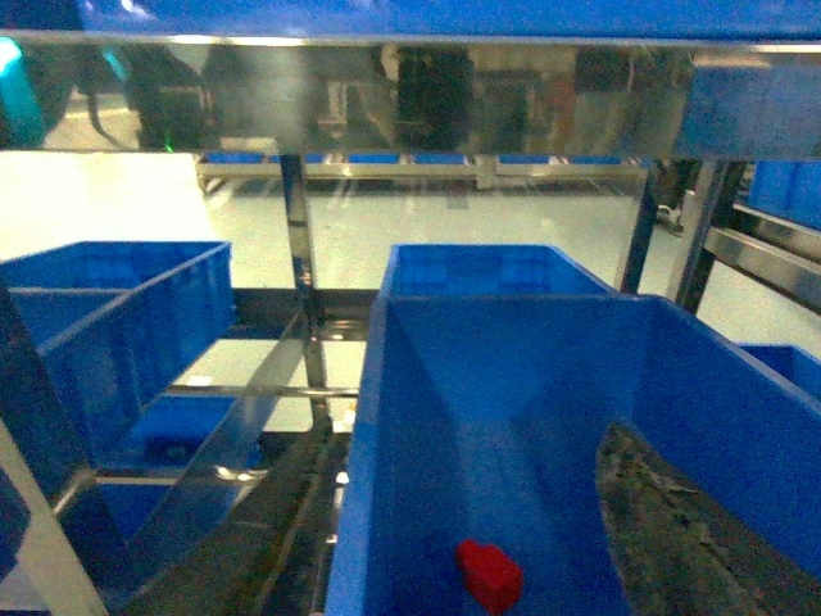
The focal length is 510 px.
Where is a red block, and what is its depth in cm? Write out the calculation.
Pixel: (489, 574)
Edge pixels: (469, 591), (506, 554)
Size in pixels = √((506 - 469)² + (591 - 554)²) = 52 px
Actual size ≈ 4.3 cm
Depth = focal length × actual size / size in pixels = 510 × 4.3 / 52 = 42.2 cm
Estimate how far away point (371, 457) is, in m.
0.327
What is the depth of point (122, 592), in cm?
37.1
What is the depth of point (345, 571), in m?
0.248
